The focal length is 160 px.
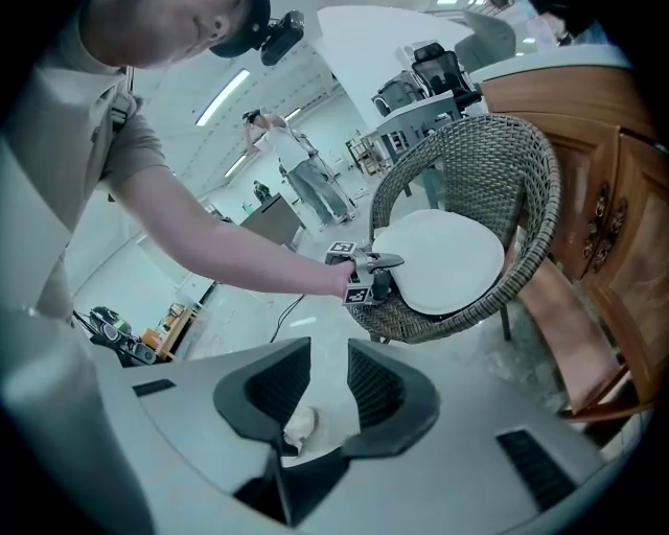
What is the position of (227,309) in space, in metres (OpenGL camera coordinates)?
(-1.681, -0.732, -2.217)

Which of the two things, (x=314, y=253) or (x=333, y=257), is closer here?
(x=333, y=257)

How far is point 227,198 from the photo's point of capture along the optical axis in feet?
17.05

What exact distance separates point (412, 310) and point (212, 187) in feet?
23.75

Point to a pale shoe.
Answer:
[295, 423]

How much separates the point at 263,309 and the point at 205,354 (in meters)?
1.21

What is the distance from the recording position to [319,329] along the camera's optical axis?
3.184 feet

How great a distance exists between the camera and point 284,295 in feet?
4.99

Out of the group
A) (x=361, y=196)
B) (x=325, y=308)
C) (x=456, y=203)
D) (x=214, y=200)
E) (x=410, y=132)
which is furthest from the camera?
(x=214, y=200)

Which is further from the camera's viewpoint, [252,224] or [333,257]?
[252,224]

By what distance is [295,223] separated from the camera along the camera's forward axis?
250.6 cm

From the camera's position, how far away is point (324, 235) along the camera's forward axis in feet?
6.61

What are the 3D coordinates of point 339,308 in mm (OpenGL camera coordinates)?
(45, -291, -1007)

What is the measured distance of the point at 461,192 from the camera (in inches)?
13.59

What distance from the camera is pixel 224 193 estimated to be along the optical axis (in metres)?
5.09

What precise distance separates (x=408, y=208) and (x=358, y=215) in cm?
66.1

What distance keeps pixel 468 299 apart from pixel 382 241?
33.8 cm

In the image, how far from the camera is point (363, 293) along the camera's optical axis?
0.33 m
